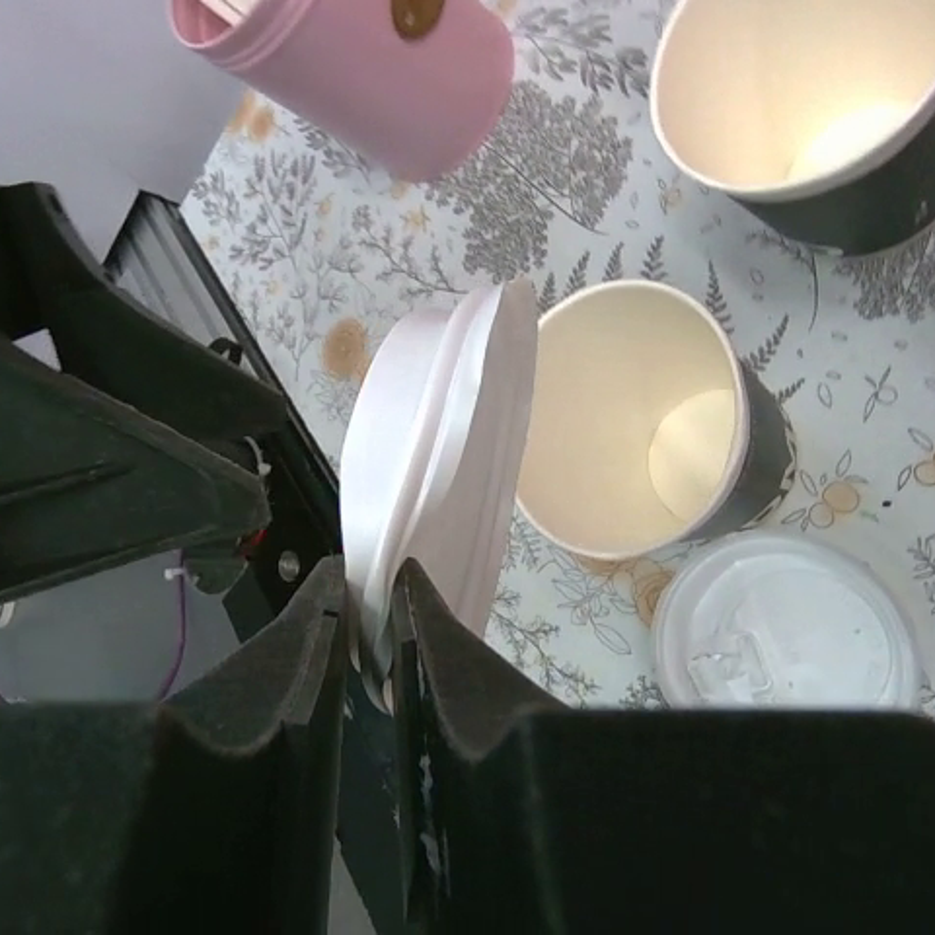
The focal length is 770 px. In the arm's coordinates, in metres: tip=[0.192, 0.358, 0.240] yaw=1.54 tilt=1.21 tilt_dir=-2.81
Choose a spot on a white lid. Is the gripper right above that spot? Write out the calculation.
White lid: pixel (772, 622)
Where the gripper would land: (743, 599)
Gap right in the image ≈ 0.010 m
Gap up in the image ≈ -0.009 m
Image right, in the arm's axes = (cos(yaw), sin(yaw)) = (cos(1.54), sin(1.54)) = (0.031, 1.000)
Image up, in the arm's axes = (-sin(yaw), cos(yaw)) = (-1.000, 0.031)
Move = gap right · image right + gap up · image up = 0.010 · (0.031, 1.000) + (-0.009) · (-1.000, 0.031) = (0.009, 0.010) m
New position = tip + move = (0.192, 0.358) + (0.009, 0.010) = (0.201, 0.368) m
Length of the move = √(0.009² + 0.010²) = 0.013 m
Lined up (within 0.02 m)? 0.013 < 0.02, so yes
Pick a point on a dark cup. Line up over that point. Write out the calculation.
Dark cup: pixel (819, 112)
Where the gripper would land: (743, 599)
Gap right in the image ≈ 0.048 m
Gap up in the image ≈ 0.190 m
Image right, in the arm's axes = (cos(yaw), sin(yaw)) = (cos(1.54), sin(1.54)) = (0.031, 1.000)
Image up, in the arm's axes = (-sin(yaw), cos(yaw)) = (-1.000, 0.031)
Move = gap right · image right + gap up · image up = 0.048 · (0.031, 1.000) + 0.190 · (-1.000, 0.031) = (-0.189, 0.054) m
New position = tip + move = (0.192, 0.358) + (-0.189, 0.054) = (0.003, 0.412) m
Length of the move = √((-0.189)² + 0.054²) = 0.197 m
Already lined up (within 0.02 m)? 0.197 ≥ 0.02, so no
